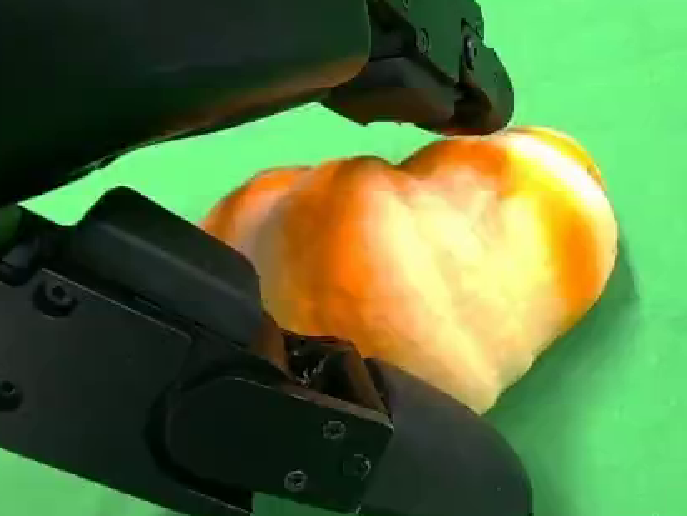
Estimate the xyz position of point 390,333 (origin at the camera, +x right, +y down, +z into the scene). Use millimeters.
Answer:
(9, 14, 119)

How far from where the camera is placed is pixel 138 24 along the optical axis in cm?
6.4

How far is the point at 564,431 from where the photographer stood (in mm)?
132

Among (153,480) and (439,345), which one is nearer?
(153,480)

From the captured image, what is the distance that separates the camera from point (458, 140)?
139 millimetres

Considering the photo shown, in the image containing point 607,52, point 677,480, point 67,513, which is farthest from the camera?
point 607,52

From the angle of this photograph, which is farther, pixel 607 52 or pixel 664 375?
pixel 607 52

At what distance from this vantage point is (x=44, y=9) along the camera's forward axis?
0.194 ft

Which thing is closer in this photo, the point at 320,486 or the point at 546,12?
the point at 320,486

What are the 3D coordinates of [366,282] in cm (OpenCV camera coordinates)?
(0.4, 0.4, 11.9)

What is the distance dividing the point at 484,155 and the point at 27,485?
0.144m

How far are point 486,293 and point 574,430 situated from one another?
0.035 meters

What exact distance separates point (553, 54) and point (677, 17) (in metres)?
0.051

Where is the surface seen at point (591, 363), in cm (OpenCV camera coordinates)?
(5.5, 2.4, 14.2)

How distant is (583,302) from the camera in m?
0.138

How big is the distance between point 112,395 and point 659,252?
136 millimetres

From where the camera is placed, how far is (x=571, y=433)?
13.1 centimetres

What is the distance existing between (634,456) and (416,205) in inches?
2.51

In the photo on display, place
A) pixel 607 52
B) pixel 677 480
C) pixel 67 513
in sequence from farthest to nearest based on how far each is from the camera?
pixel 607 52
pixel 67 513
pixel 677 480

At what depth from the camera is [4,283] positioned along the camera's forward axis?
2.93 inches

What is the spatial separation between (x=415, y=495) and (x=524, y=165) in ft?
0.239

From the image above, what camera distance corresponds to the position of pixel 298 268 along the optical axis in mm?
126

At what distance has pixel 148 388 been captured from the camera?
8.1 cm
